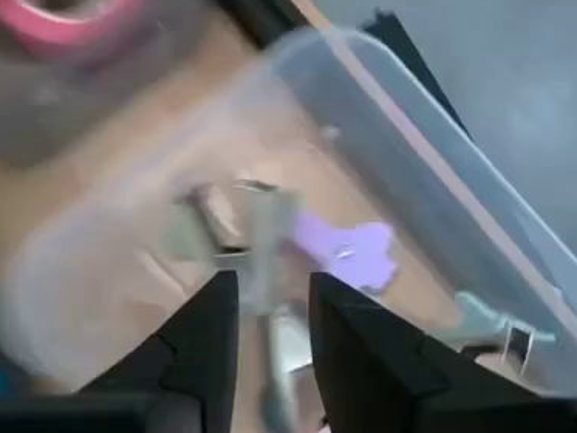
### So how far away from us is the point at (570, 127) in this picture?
110.5 cm

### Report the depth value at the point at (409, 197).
22.4 cm

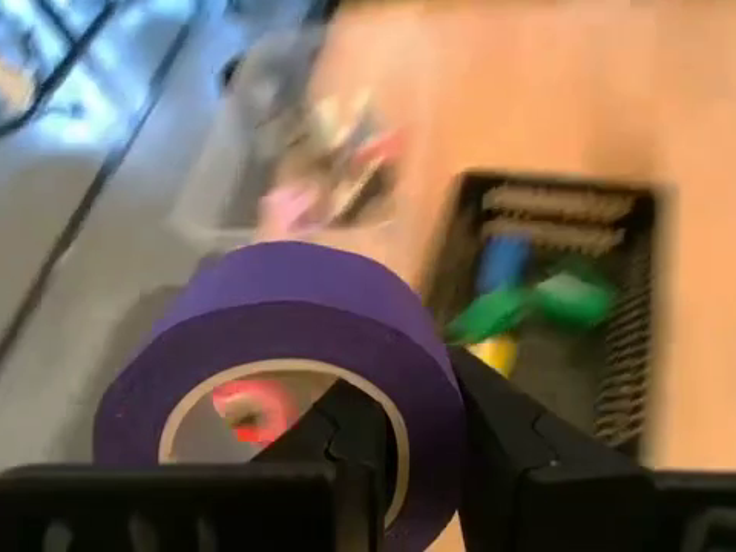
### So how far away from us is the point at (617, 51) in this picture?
42.2 cm

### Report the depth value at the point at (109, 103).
217.8 cm

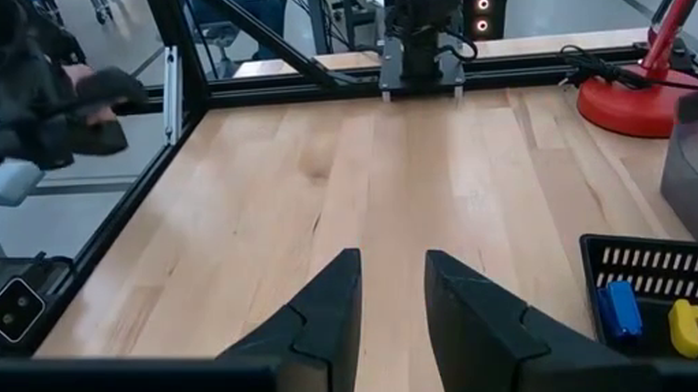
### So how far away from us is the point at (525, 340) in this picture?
6.3 cm

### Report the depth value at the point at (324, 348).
6.1 cm

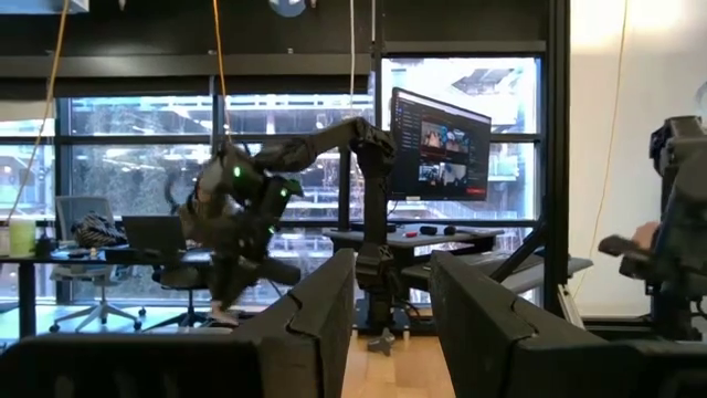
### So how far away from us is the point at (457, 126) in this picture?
140.9 cm

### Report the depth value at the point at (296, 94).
319.7 cm

